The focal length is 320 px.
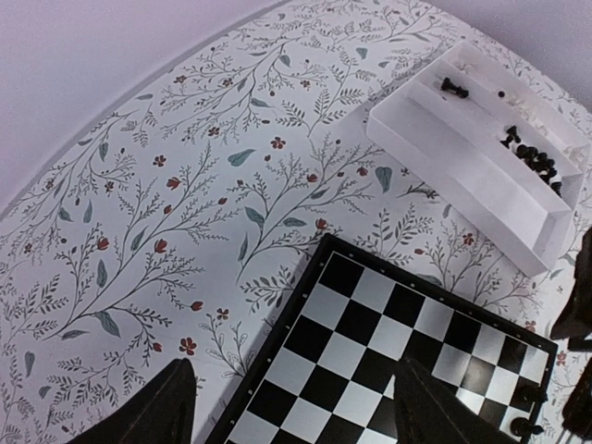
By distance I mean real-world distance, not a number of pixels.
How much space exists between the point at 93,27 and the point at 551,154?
63.7 cm

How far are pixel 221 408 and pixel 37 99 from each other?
16.97 inches

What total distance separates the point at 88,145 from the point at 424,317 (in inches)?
17.79

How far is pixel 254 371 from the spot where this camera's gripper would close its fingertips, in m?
0.166

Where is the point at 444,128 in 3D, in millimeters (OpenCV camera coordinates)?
(192, -114, 359)

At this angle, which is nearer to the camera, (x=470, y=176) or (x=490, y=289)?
(x=490, y=289)

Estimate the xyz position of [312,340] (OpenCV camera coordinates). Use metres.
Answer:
(0.016, 0.102, 0.249)

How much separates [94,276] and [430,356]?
34.1 cm

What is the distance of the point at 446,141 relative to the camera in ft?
1.150

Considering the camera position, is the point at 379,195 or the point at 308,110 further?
the point at 308,110

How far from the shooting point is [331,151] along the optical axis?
346mm

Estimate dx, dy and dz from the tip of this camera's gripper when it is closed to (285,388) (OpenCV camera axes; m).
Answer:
(-0.007, 0.088, 0.138)

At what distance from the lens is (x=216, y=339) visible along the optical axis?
26.5cm

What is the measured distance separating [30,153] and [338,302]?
0.454 meters

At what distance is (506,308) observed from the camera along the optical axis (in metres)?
0.267

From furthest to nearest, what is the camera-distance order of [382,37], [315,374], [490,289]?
1. [382,37]
2. [490,289]
3. [315,374]

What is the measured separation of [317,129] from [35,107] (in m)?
0.380

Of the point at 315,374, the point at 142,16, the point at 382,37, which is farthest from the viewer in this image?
the point at 382,37

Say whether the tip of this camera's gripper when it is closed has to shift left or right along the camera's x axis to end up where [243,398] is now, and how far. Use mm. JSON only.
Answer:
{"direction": "left", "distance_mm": 41}

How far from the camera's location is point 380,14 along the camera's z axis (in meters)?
0.478

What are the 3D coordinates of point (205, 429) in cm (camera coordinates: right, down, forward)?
(-7.8, 18.8, 22.9)

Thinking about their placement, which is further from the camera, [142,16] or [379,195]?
[142,16]

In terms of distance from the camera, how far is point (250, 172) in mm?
336

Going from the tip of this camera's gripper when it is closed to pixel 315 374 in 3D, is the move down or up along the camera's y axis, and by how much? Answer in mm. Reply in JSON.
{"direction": "down", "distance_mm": 76}

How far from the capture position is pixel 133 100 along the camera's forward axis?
394mm

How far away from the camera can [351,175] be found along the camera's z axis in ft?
1.093

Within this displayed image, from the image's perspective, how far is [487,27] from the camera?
475 mm
